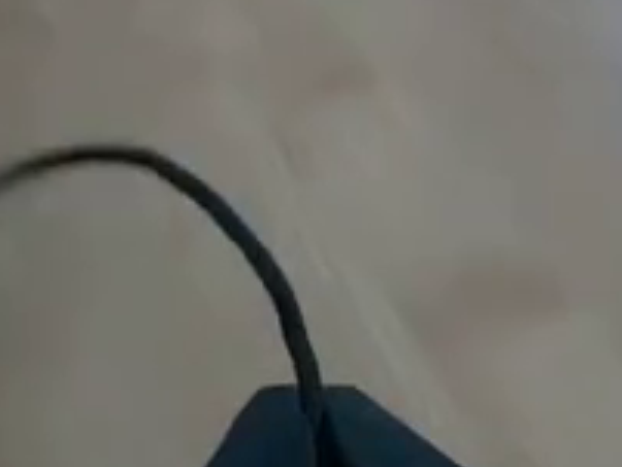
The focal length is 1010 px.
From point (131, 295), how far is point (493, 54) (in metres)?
0.142

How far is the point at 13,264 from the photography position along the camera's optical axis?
0.298m

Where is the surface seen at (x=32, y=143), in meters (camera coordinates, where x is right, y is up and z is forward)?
(-0.093, 0.030, 0.325)

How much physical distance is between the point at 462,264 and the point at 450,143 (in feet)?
0.146

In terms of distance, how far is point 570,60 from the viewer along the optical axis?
33.3 centimetres

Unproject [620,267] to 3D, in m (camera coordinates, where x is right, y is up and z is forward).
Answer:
(0.084, -0.010, 0.287)

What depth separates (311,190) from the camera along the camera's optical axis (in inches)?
12.13

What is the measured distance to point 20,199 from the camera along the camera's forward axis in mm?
313

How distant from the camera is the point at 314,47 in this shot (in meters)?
0.343

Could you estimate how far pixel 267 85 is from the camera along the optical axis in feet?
1.095

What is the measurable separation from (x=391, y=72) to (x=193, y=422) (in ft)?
0.446

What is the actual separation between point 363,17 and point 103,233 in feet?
0.391

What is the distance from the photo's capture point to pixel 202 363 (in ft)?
0.906

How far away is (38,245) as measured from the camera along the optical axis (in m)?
0.302

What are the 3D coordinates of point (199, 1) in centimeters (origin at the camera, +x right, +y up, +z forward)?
(-4.1, 8.3, 35.9)

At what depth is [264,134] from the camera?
1.057ft
